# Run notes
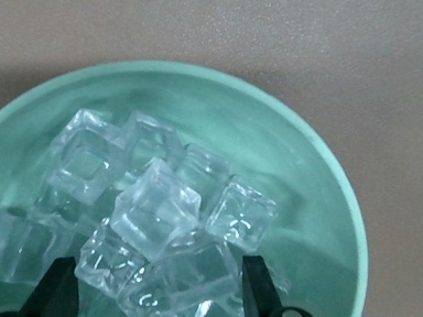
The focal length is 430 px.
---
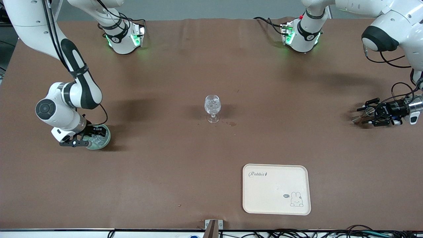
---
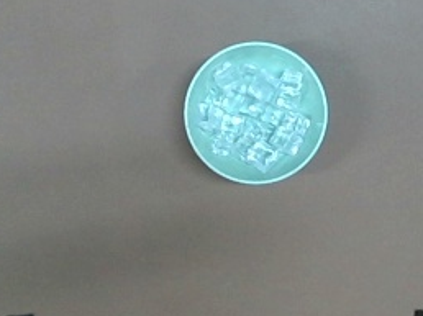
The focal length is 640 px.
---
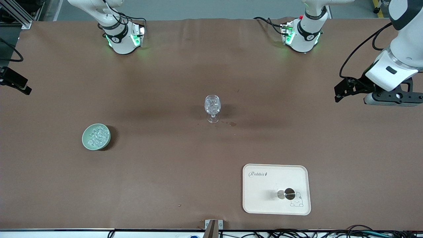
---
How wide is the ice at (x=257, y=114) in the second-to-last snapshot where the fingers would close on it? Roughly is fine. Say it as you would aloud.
ten centimetres
